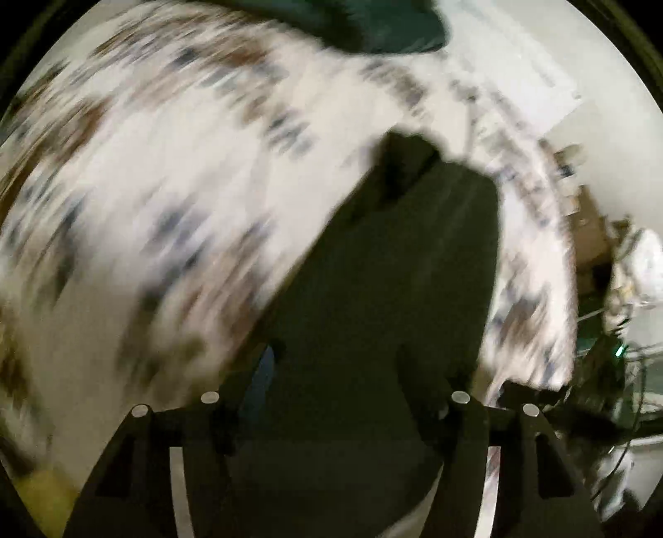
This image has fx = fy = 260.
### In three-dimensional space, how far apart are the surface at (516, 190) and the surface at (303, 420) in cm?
They're about 66.4 cm apart.

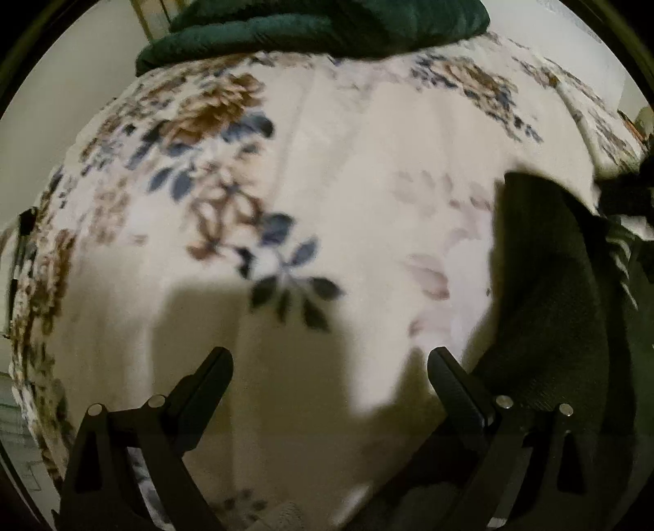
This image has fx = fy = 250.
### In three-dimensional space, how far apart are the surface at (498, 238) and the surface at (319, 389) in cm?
They're about 14.4 cm apart.

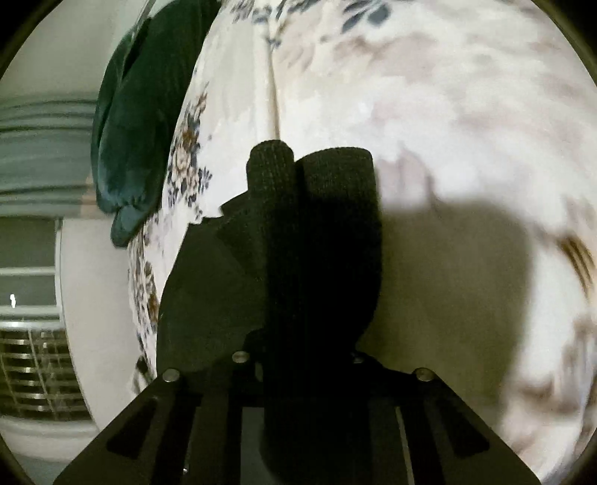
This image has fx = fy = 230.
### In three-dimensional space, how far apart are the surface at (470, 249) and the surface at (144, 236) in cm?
They're about 65.6 cm apart.

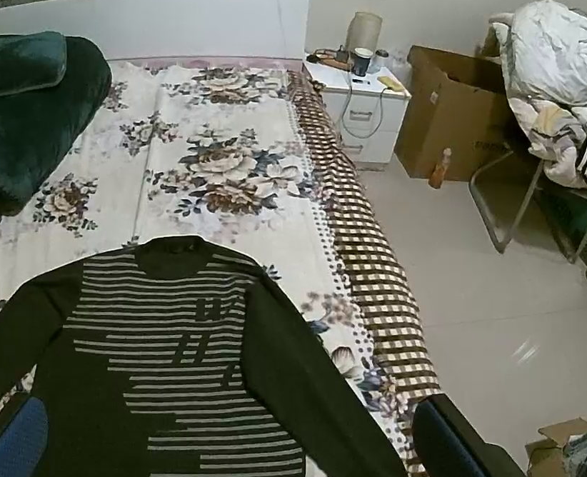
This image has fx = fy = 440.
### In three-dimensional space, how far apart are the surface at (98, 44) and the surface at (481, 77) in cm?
They're about 191.3 cm apart.

